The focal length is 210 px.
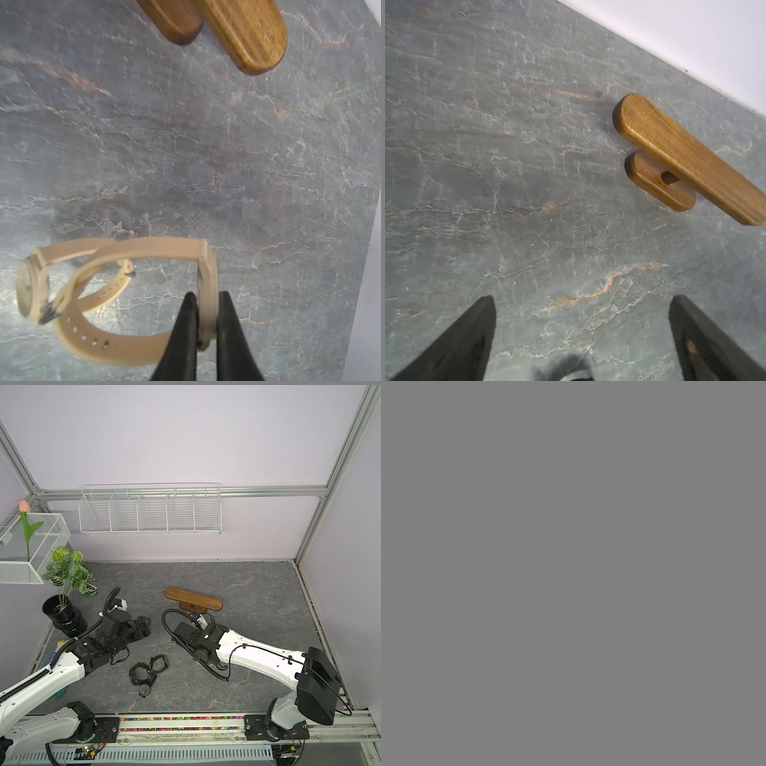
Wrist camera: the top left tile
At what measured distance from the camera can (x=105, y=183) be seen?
20.1cm

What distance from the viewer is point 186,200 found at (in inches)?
9.24

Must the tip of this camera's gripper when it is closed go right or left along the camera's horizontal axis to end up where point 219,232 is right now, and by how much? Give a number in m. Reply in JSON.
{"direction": "right", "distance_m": 0.029}

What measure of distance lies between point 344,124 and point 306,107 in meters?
0.11

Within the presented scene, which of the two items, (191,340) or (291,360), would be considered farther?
(291,360)

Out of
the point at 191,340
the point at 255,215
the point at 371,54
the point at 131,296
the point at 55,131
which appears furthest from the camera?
the point at 371,54

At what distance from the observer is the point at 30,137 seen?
0.583 feet

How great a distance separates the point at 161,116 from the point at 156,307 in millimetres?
183

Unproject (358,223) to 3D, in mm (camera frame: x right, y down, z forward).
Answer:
(318, 58, 384)

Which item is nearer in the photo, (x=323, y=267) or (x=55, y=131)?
(x=55, y=131)

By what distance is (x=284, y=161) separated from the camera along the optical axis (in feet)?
0.98

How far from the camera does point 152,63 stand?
8.50 inches

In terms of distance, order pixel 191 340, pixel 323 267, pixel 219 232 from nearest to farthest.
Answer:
pixel 191 340 → pixel 219 232 → pixel 323 267

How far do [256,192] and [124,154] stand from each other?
168 millimetres

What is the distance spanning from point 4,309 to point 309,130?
0.40m

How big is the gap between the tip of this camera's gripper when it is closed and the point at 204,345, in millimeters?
15

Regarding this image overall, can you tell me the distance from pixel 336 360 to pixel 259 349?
0.19m

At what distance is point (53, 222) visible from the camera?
0.18 metres

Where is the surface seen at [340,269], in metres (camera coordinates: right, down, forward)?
(0.263, 0.128, 0.361)

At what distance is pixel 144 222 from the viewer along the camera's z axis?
8.52 inches

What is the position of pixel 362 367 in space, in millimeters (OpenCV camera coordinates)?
(320, 307, 385)

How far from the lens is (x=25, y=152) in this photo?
0.18 m

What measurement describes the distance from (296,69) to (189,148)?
0.21 metres

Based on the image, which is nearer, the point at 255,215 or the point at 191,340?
the point at 191,340

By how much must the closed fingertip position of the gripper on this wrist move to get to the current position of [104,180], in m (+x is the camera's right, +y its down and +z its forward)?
(-0.084, -0.057, 0.104)

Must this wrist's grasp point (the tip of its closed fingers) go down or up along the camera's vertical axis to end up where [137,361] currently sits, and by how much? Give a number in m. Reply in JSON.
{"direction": "down", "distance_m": 0.040}

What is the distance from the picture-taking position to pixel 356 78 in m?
0.38
